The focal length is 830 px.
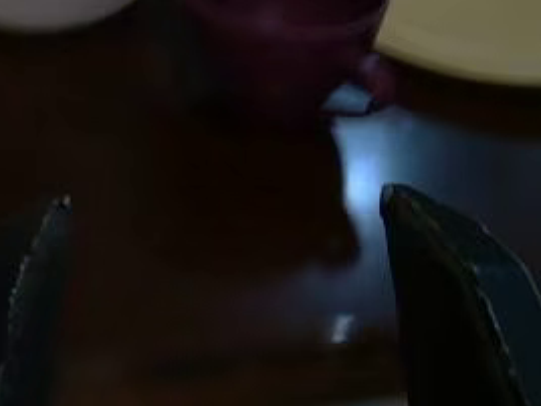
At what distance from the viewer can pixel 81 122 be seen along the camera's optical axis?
36.1 centimetres

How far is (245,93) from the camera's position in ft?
1.20

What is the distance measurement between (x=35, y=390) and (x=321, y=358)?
22.7cm

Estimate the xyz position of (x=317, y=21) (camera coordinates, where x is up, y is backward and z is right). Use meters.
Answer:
(0.088, -0.397, 0.023)

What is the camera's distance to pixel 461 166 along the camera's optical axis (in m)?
0.37

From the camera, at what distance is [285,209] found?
13.09 inches

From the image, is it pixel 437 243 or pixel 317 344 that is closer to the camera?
pixel 437 243

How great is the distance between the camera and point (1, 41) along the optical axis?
40.5cm

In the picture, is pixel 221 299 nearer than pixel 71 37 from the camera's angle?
Yes

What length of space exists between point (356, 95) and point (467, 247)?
0.28 meters

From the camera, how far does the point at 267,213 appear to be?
33.0 cm

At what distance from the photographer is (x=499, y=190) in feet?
1.17

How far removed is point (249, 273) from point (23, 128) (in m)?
0.13

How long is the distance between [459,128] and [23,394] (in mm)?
332

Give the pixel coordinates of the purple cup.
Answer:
[279, 17]

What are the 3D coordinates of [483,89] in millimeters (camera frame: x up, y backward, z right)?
(56, -412, 102)

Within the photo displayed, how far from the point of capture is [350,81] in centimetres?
35.2

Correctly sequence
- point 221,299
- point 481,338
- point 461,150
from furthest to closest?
point 461,150 → point 221,299 → point 481,338
